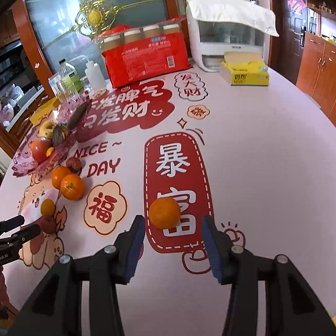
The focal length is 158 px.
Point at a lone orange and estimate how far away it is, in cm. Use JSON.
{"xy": [164, 212], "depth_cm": 17.9}
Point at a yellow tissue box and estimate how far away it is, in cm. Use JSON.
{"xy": [245, 72], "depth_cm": 33.5}
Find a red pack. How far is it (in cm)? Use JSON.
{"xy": [146, 59], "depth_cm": 40.7}
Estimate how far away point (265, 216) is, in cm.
18.5
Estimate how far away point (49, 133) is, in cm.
30.6
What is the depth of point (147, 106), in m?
0.36
